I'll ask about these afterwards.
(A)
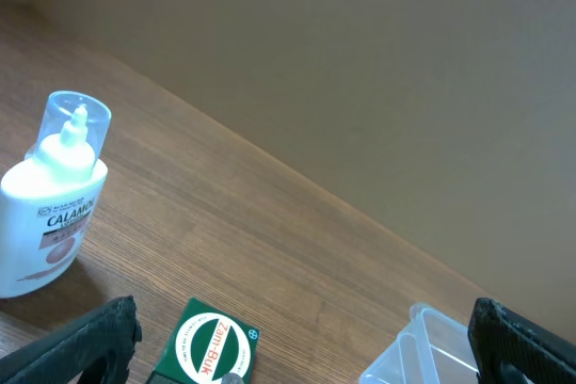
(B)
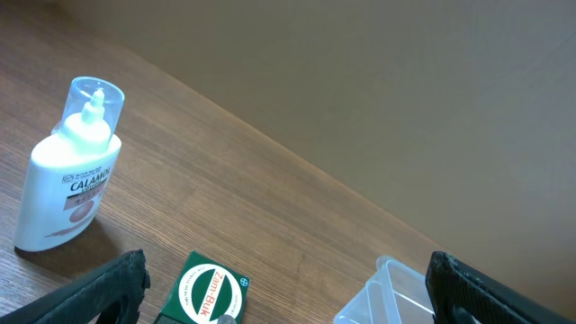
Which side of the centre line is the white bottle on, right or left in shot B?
left
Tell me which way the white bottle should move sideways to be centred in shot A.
right
